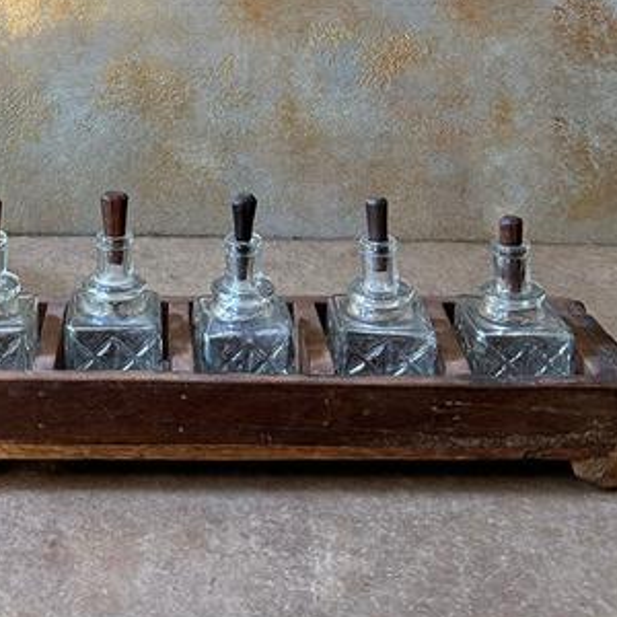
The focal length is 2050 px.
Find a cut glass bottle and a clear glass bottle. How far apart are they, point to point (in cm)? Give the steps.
Cut glass bottle: at (381, 313), depth ≈ 118.6 cm
Clear glass bottle: at (243, 309), depth ≈ 119.6 cm
Difference in the image plane ≈ 7.9 cm
Depth difference = 119.6 − 118.6 = 1.0 cm
Distance = √(difference in the image plane² + depth difference²) = √(7.9² + 1.0²) = 8.0 cm
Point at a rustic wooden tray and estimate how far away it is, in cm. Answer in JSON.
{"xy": [184, 408], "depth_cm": 116.0}
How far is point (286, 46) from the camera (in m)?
1.53
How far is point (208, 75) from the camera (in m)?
1.54
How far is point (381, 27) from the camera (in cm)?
152.5
